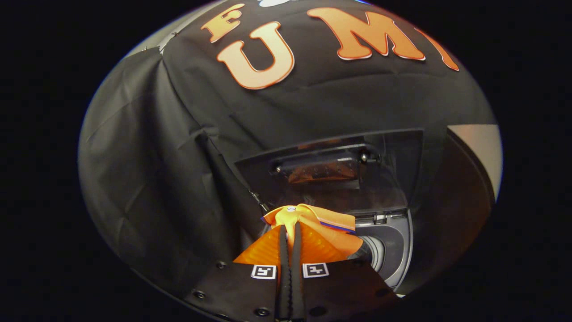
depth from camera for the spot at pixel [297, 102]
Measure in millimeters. Depth: 502 millimeters.
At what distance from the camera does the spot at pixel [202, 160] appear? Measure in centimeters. Its depth is about 62.1 centimeters.
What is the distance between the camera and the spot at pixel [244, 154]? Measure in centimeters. 73.1 centimeters or so.
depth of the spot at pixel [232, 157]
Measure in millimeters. 723 millimeters.
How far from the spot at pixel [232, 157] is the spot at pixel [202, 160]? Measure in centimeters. They're about 16.6 centimeters apart.
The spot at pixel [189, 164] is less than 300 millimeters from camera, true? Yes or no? No
